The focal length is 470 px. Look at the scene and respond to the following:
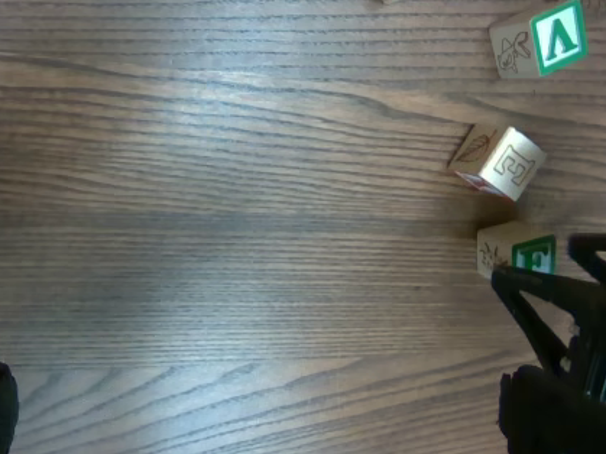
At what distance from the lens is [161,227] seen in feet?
0.791

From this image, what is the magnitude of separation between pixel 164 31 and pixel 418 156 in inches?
6.05

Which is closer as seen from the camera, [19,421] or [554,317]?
[19,421]

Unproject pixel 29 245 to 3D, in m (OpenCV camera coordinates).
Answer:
(-0.137, 0.009, 0.222)

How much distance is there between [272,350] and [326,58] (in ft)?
0.551

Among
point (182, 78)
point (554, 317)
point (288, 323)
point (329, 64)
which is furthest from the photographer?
point (554, 317)

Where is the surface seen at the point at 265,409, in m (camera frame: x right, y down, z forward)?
(-0.024, 0.113, 0.291)

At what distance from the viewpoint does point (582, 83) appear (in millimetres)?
297

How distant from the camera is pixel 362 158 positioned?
10.46 inches

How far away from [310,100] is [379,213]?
77 mm

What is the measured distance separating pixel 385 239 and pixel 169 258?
126 mm

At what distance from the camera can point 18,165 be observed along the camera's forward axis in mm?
211

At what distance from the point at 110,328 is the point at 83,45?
145mm

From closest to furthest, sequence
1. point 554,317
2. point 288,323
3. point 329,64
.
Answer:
point 329,64
point 288,323
point 554,317

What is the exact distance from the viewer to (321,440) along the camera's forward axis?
0.310m

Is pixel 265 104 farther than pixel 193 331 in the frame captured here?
No

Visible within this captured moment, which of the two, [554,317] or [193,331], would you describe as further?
[554,317]

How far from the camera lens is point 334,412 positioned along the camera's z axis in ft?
1.008

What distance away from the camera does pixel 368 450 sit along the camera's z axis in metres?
0.324

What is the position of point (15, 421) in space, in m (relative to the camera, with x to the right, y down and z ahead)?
(-0.059, 0.040, 0.091)

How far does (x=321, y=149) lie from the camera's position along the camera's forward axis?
0.843 feet

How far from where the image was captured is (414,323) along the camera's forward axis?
30.7cm

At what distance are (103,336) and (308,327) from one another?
0.387 ft
